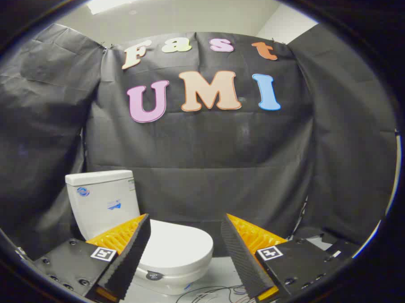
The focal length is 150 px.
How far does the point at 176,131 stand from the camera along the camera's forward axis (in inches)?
32.43

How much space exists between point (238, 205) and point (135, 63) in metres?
1.312

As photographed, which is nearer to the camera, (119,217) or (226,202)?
(119,217)

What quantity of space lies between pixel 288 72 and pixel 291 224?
1.240 meters

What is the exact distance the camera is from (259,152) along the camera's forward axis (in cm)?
82.1

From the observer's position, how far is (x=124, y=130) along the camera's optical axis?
831 millimetres

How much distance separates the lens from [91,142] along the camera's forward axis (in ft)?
2.557

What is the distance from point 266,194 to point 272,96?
2.302 ft

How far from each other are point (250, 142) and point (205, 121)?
290mm

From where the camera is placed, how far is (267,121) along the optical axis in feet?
2.652

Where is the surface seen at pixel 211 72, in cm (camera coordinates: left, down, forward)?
(-6.8, -56.6, 79.3)

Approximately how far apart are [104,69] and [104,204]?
3.664 ft

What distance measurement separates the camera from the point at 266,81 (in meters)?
0.786

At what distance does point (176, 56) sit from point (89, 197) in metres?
1.069

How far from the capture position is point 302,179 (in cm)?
79.5

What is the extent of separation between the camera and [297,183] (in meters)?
0.788

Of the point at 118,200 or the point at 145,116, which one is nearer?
the point at 118,200

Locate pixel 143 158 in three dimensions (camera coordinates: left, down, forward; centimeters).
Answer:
(35.5, 4.0, 83.3)

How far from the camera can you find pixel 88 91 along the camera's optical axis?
713 mm

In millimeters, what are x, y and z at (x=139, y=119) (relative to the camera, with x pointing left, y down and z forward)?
(376, -233, 824)
